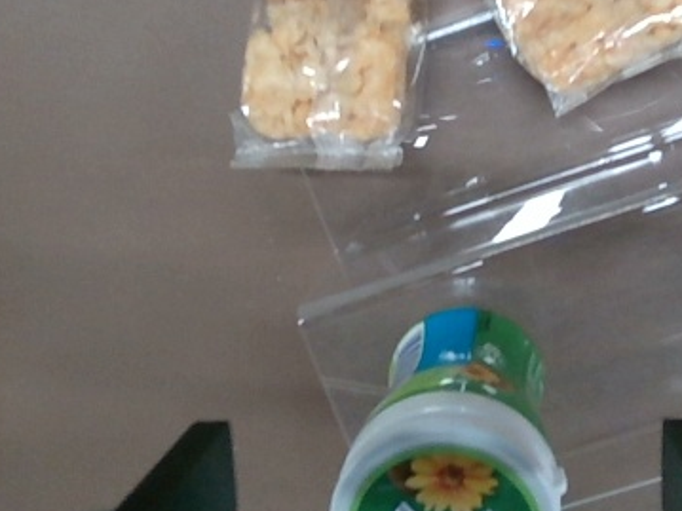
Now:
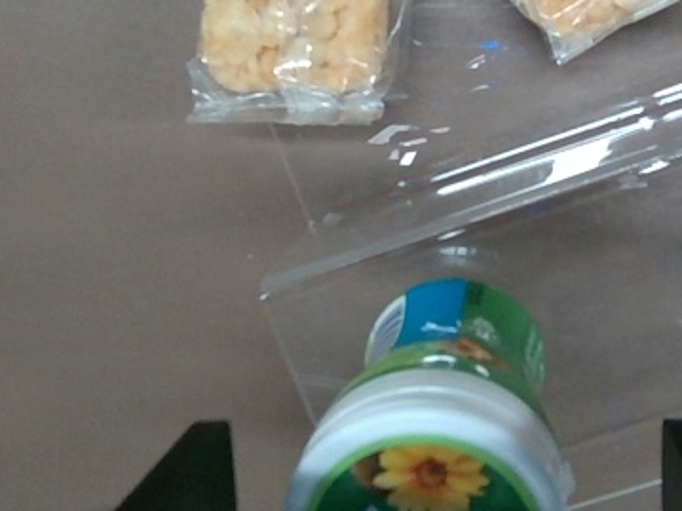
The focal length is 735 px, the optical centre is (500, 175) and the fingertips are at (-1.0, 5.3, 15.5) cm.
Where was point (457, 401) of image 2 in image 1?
[470, 419]
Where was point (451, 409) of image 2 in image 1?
[465, 425]
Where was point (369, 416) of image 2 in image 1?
[399, 432]
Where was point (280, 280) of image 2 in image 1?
[314, 307]
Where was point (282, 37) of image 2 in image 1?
[314, 92]
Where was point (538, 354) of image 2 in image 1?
[538, 373]
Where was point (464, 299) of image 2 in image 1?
[475, 327]
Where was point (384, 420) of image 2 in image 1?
[411, 435]
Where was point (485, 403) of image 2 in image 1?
[493, 420]
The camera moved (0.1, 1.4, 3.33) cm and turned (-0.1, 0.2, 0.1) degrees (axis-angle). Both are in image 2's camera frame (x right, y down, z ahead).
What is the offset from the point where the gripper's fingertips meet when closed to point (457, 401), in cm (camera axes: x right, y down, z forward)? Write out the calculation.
Match in image 1: (470, 419)
Lens distortion: small
Without the rotation = (470, 419) rotated by (0.1, -0.2, -0.1) degrees = (468, 418)
Parallax in y = 418 − 401 = 17 px
Pixels from centre = 418 − 175 = 243 px
Depth = (focal length × move down − pixels from centre × move ahead) ÷ parallax = (735 × 1.4 − 243 × 3.33) ÷ 17 = (1029 − 809.19) ÷ 17 = 219.81 ÷ 17 = 12.9 cm
Right of the camera = (x − centre x) × depth ÷ focal length = (457 − 500) × 12.9 ÷ 735 = -0.8 cm
Down from the camera = (y − centre y) × depth ÷ focal length = (401 − 175) × 12.9 ÷ 735 = 4.0 cm
From the fingertips = (right, down, depth) − fingertips = (-0.8, 4.0, 12.9) − (-1.0, 5.3, 15.5) = (0.2, -1.3, -2.6) cm
Between the fingers? maybe
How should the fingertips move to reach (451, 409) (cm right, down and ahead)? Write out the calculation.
Match in image 1: (465, 425)
Lens distortion: small
Without the rotation = (465, 425) rotated by (0.1, -0.2, -0.1) degrees = (463, 424)
Parallax in y = 424 − 409 = 15 px
Pixels from centre = 424 − 175 = 249 px
Depth = (focal length × move down − pixels from centre × move ahead) ÷ parallax = (735 × 1.4 − 249 × 3.33) ÷ 15 = (1029 − 829.17) ÷ 15 = 199.83 ÷ 15 = 13.3 cm
Right of the camera = (x − centre x) × depth ÷ focal length = (451 − 500) × 13.3 ÷ 735 = -0.9 cm
Down from the camera = (y − centre y) × depth ÷ focal length = (409 − 175) × 13.3 ÷ 735 = 4.2 cm
From the fingertips = (right, down, depth) − fingertips = (-0.9, 4.2, 13.3) − (-1.0, 5.3, 15.5) = (0.1, -1.1, -2.2) cm
Between the fingers? maybe
